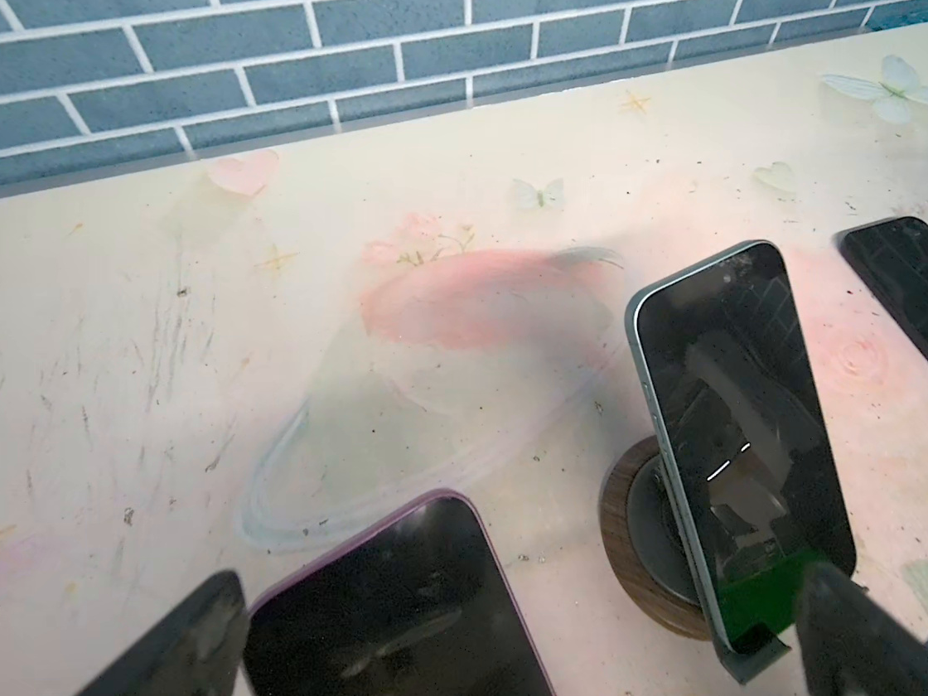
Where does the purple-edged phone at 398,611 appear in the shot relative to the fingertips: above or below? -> below
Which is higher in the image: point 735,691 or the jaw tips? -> the jaw tips
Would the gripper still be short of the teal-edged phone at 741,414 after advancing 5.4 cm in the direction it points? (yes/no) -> yes
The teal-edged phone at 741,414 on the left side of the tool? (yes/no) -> no
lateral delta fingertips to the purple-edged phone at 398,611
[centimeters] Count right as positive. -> -3
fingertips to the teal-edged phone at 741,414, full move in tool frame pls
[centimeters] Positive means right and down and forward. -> (9, 6, 11)
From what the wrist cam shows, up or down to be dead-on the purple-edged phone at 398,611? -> down
